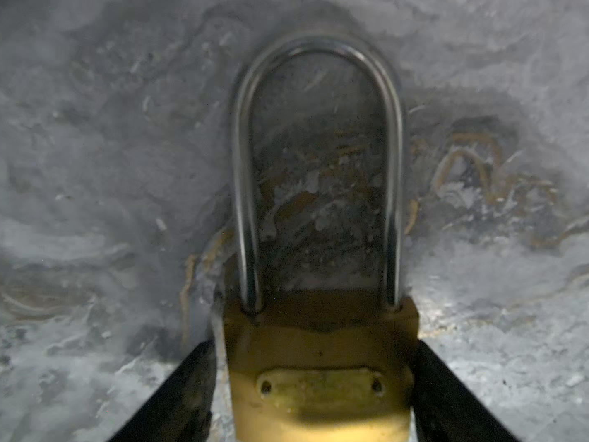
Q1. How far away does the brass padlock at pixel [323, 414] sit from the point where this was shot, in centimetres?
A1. Approximately 8.5 centimeters

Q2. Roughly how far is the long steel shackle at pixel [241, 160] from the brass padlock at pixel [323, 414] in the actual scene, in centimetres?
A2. Approximately 7.3 centimeters

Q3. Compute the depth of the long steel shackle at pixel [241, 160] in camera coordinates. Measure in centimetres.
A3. Approximately 7.9 centimeters

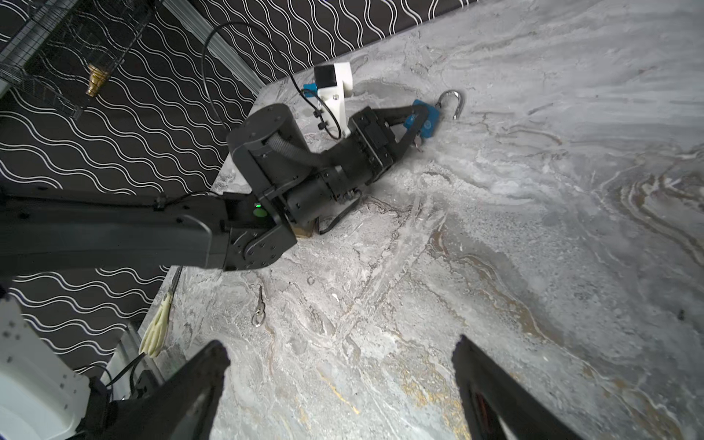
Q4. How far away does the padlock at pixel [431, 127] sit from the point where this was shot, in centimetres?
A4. Approximately 32.3 centimeters

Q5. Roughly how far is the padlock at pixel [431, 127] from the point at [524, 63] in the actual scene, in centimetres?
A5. Approximately 12.5 centimeters

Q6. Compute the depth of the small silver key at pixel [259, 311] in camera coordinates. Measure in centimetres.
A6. Approximately 38.2 centimeters

